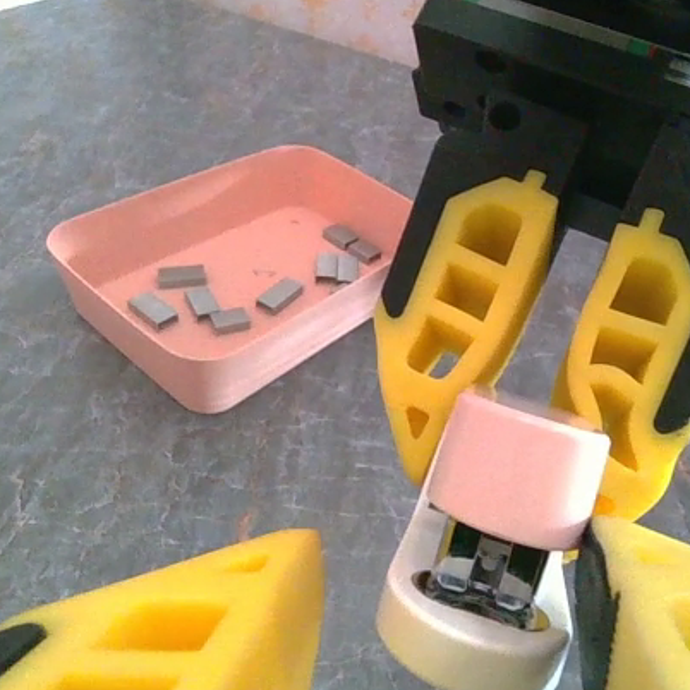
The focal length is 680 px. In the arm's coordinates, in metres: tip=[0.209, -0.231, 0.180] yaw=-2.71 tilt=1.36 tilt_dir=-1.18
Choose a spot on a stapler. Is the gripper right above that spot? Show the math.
Stapler: pixel (517, 478)
Spot straight below the gripper: (438, 580)
Gap right in the picture: about 0.009 m
Gap up in the picture: about 0.010 m
Picture right, in the arm's axes = (cos(yaw), sin(yaw)) = (cos(-2.71), sin(-2.71)) = (-0.908, -0.418)
Picture up, in the arm's axes = (-sin(yaw), cos(yaw)) = (0.418, -0.908)
Move = gap right * picture right + gap up * picture up = 0.009 * (-0.908, -0.418) + 0.010 * (0.418, -0.908) = (-0.004, -0.013) m
Target = tip + move = (0.209, -0.231) + (-0.004, -0.013) = (0.205, -0.244) m
Distance to move = sqrt((-0.004)^2 + (-0.013)^2) = 0.014 m
Lined up (within 0.02 m)? 0.014 < 0.02, so yes
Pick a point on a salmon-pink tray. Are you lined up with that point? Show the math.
Salmon-pink tray: pixel (223, 366)
Spot straight below the gripper: (438, 580)
Gap right in the picture: about -0.076 m
Gap up in the picture: about 0.163 m
Picture right, in the arm's axes = (cos(yaw), sin(yaw)) = (cos(-2.71), sin(-2.71)) = (-0.908, -0.418)
Picture up, in the arm's axes = (-sin(yaw), cos(yaw)) = (0.418, -0.908)
Move = gap right * picture right + gap up * picture up = -0.076 * (-0.908, -0.418) + 0.163 * (0.418, -0.908) = (0.137, -0.116) m
Target = tip + move = (0.209, -0.231) + (0.137, -0.116) = (0.346, -0.347) m
Distance to move = sqrt(0.137^2 + (-0.116)^2) = 0.180 m
Lined up (within 0.02 m)? 0.180 >= 0.02, so no
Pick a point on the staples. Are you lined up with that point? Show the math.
Staples: pixel (206, 301)
Spot straight below the gripper: (438, 580)
Gap right in the picture: about -0.105 m
Gap up in the picture: about 0.239 m
Picture right, in the arm's axes = (cos(yaw), sin(yaw)) = (cos(-2.71), sin(-2.71)) = (-0.908, -0.418)
Picture up, in the arm's axes = (-sin(yaw), cos(yaw)) = (0.418, -0.908)
Move = gap right * picture right + gap up * picture up = -0.105 * (-0.908, -0.418) + 0.239 * (0.418, -0.908) = (0.195, -0.173) m
Target = tip + move = (0.209, -0.231) + (0.195, -0.173) = (0.404, -0.404) m
Distance to move = sqrt(0.195^2 + (-0.173)^2) = 0.261 m
Lined up (within 0.02 m)? 0.261 >= 0.02, so no
